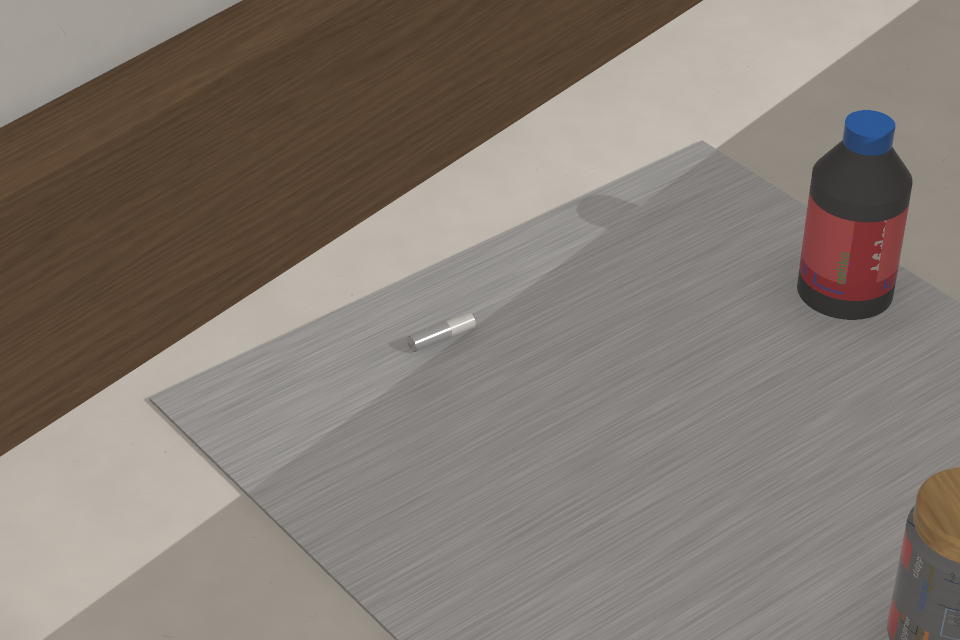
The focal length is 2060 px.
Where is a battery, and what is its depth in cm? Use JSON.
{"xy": [441, 332], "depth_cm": 125.8}
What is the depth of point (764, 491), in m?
1.16
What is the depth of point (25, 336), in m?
2.44
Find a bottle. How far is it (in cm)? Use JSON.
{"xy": [855, 221], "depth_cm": 124.0}
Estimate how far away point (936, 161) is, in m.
1.43
